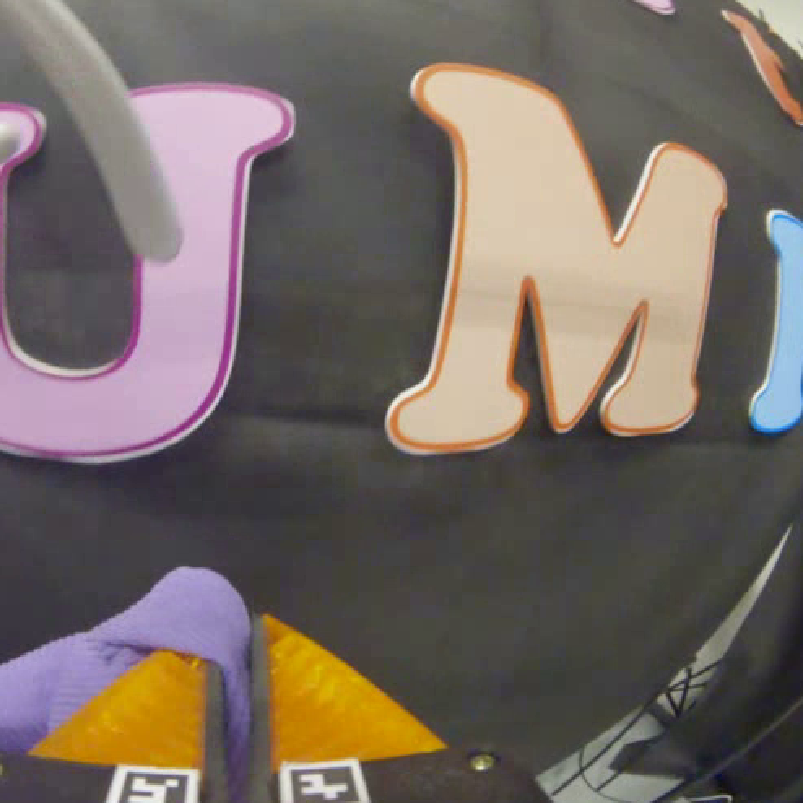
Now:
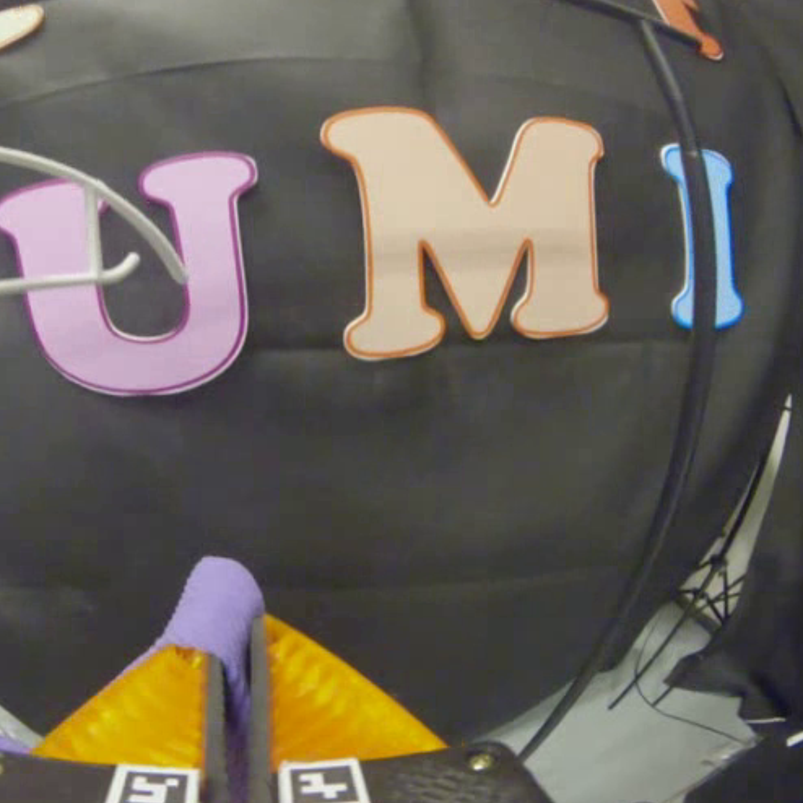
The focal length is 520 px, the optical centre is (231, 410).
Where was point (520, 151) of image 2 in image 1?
[652, 181]
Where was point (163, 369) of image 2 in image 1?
[87, 423]
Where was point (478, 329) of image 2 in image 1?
[564, 419]
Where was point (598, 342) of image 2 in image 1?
[673, 443]
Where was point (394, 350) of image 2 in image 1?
[454, 441]
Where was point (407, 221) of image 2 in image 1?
[509, 245]
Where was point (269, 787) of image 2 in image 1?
on the gripper
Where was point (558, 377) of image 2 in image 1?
[622, 486]
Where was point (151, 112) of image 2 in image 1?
[149, 25]
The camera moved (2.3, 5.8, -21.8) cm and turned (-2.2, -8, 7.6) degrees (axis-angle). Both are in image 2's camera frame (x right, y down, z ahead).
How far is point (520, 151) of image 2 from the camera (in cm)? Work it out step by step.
In image 1: (652, 181)
Lens distortion: too large to triangulate
Estimated depth ≈ 43.3 cm
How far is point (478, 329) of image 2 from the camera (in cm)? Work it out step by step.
In image 1: (564, 419)
Lens distortion: too large to triangulate
Estimated depth ≈ 52.3 cm
